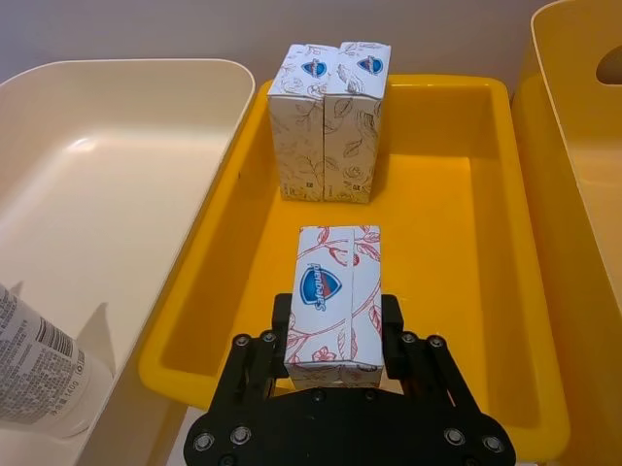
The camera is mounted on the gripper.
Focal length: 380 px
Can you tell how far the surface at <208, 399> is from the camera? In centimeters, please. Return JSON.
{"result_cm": 16.2}
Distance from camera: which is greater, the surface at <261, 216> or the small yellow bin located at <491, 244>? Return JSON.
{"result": "surface at <261, 216>"}
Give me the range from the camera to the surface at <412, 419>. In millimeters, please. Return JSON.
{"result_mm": 114}
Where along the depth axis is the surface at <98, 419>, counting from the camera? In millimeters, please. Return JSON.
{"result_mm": 153}
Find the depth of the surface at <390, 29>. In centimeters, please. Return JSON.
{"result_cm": 27.6}
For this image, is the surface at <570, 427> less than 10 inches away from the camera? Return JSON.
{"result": true}
